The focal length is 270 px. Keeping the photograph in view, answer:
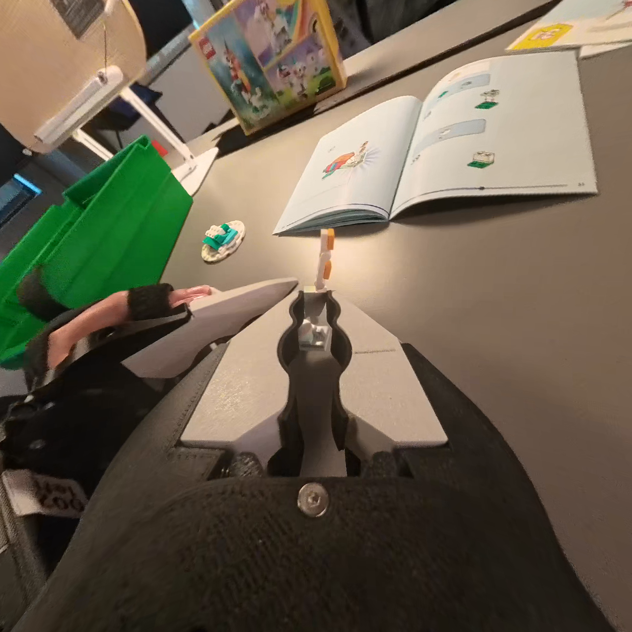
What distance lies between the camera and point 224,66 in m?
0.407

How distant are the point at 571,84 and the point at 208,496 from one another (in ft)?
1.102

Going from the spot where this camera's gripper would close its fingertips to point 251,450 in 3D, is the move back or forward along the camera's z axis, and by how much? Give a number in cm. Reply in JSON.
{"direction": "back", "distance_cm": 8.8}

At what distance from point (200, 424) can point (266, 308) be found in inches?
3.76

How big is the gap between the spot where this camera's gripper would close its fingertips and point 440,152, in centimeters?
16.1

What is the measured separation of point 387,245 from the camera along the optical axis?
0.674ft

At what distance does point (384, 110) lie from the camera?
284mm

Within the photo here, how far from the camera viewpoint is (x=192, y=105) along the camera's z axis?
3.033 m

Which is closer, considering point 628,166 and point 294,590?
point 294,590

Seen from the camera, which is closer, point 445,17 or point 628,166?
point 628,166

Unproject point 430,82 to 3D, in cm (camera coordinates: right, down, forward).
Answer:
(12.9, -26.4, 30.0)

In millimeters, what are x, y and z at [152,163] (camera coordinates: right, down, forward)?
(-230, -214, 373)

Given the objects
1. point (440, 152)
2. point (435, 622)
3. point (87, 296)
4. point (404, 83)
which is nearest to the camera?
point (435, 622)

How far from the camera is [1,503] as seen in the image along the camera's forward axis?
107 millimetres

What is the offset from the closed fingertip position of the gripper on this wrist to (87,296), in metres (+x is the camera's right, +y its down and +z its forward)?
(-0.228, -0.006, 0.112)

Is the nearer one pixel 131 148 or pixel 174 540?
pixel 174 540

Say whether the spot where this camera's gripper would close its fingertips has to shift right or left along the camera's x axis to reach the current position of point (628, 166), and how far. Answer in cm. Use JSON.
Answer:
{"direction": "right", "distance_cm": 18.1}

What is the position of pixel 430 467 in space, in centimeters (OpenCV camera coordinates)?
(2.5, 3.4, 5.9)

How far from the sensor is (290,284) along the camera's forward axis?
0.164 meters

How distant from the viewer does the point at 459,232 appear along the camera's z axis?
0.183 m

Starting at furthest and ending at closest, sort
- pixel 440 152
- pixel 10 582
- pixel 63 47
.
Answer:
pixel 63 47
pixel 440 152
pixel 10 582

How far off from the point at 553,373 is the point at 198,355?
185 millimetres

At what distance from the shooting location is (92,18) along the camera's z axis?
1.104 feet

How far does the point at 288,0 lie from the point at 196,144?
405 millimetres

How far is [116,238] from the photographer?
1.005ft

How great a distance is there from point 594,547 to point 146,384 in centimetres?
20.5

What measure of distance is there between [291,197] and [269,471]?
275mm
